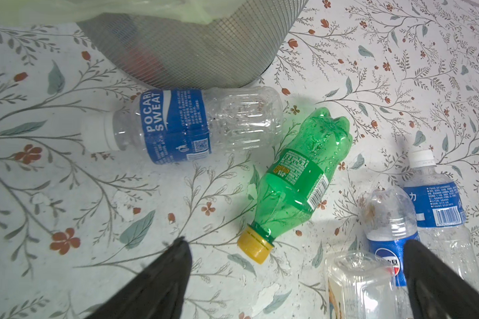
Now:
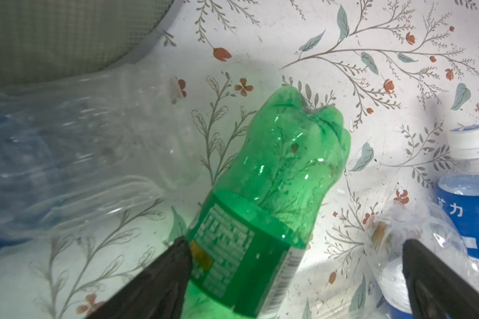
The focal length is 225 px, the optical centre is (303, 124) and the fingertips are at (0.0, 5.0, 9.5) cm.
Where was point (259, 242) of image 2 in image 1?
[310, 165]
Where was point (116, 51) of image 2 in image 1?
[246, 81]
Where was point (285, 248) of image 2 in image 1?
[321, 172]
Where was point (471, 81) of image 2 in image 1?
[426, 131]
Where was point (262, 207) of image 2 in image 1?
[312, 154]
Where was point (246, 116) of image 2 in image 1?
[295, 125]
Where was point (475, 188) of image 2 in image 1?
[422, 182]
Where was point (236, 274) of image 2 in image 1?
[300, 176]
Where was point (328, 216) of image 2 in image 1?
[336, 192]
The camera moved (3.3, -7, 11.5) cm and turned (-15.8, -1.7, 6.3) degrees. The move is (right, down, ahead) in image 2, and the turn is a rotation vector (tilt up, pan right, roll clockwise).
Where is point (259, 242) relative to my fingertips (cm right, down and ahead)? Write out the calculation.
Match in image 1: (310, 165)
Lens distortion: small
With the camera's turn undone = (310, 165) rotated by (15.8, 1.7, -6.3) degrees = (318, 101)
Disparity in y = 101 − 242 = -141 px
Pixels from centre = 101 − 124 = -23 px
Depth = (focal length × move down − pixels from centre × move ahead) / disparity = (225 × (-7) − (-23) × 11.5) / (-141) = (-1575 − (-264.5)) / (-141) = -1310.5 / (-141) = 9.3 cm
Right of the camera ≈ -1.8 cm
Down from the camera ≈ 4.6 cm
From the fingertips = (right, down, depth) − fingertips = (-1.8, 4.6, 9.3) − (0.0, 5.0, 9.5) = (-1.8, -0.4, -0.2) cm
Between the fingers? yes
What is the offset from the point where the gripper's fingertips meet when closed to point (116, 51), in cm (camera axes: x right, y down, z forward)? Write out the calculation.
Match in image 1: (246, 81)
Lens distortion: small
With the camera's turn undone = (246, 81) rotated by (15.8, 1.7, -6.3) degrees = (240, 19)
Disparity in x = 240 − 116 = 124 px
Pixels from centre = 240 − 303 = -63 px
Depth = (focal length × move right − pixels from centre × move ahead) / disparity = (225 × 3.3 − (-63) × 11.5) / 124 = (742.5 − (-724.5)) / 124 = 1467 / 124 = 11.8 cm
Right of the camera ≈ -9.8 cm
Down from the camera ≈ -3.6 cm
From the fingertips = (right, down, depth) − fingertips = (-9.8, -3.6, 11.8) − (0.0, 5.0, 9.5) = (-9.8, -8.6, 2.3) cm
Between the fingers? no
